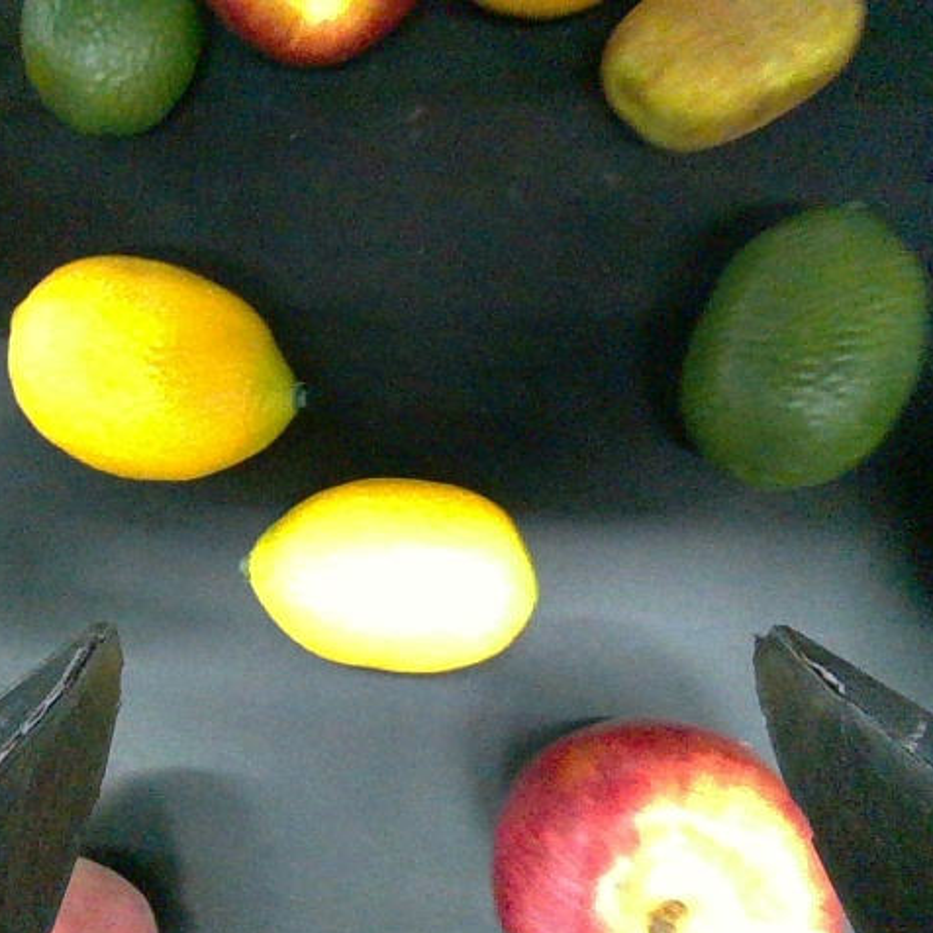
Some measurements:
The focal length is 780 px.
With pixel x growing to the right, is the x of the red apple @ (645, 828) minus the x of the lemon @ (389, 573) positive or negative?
positive
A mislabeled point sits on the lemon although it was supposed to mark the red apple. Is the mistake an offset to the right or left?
left
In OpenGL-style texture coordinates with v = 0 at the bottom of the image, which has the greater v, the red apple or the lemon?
the lemon
